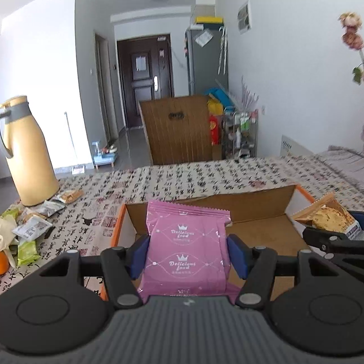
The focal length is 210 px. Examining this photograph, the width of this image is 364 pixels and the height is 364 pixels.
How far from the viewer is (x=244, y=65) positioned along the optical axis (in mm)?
1999

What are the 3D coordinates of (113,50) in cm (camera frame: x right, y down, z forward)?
(-143.4, -269.7, 353.0)

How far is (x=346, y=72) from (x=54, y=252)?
1.278 m

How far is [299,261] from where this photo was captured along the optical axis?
7.9cm

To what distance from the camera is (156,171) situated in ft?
2.035

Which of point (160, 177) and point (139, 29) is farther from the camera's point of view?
point (139, 29)

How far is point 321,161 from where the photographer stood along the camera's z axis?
602mm

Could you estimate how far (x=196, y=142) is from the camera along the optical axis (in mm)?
1181

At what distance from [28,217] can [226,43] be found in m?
3.007

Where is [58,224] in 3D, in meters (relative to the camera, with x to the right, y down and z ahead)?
(-0.285, 0.095, 0.413)

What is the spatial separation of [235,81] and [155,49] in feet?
8.096

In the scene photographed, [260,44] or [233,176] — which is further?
[260,44]

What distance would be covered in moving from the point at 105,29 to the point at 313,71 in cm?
374.7

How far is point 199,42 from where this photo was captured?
241.1cm

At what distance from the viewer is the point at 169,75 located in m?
4.134

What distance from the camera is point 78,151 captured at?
2.547 meters

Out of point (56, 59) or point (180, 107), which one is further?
point (56, 59)
